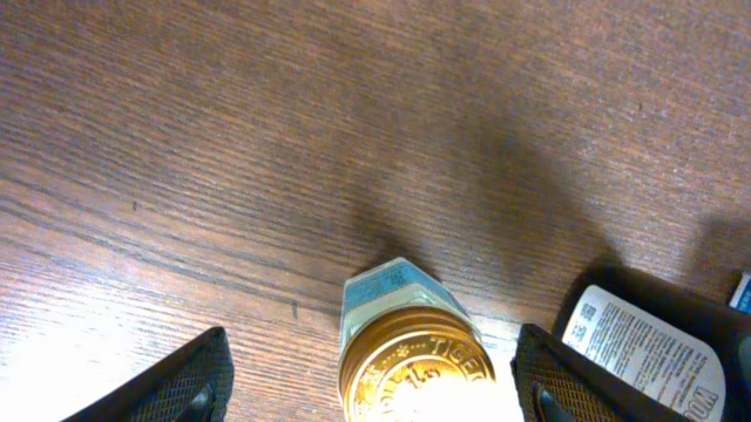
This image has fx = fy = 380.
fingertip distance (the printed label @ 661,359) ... 8 cm
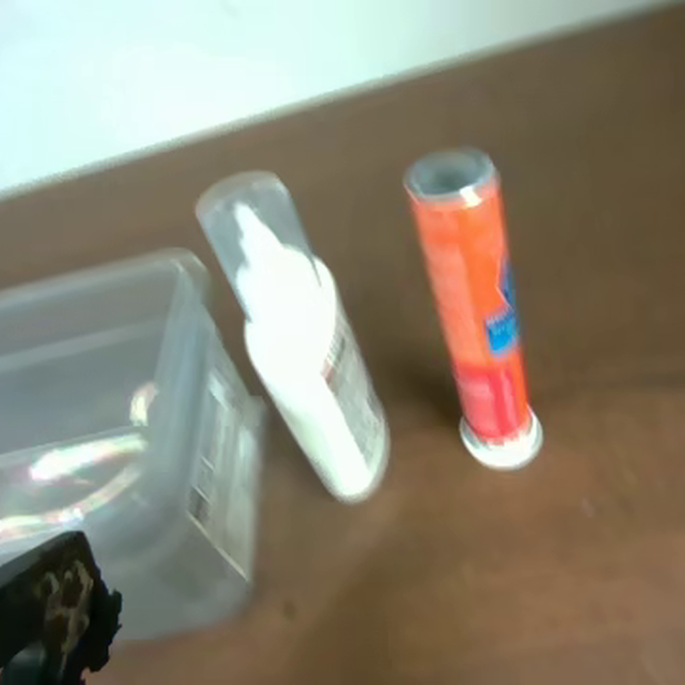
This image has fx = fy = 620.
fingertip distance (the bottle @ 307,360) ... 14 cm
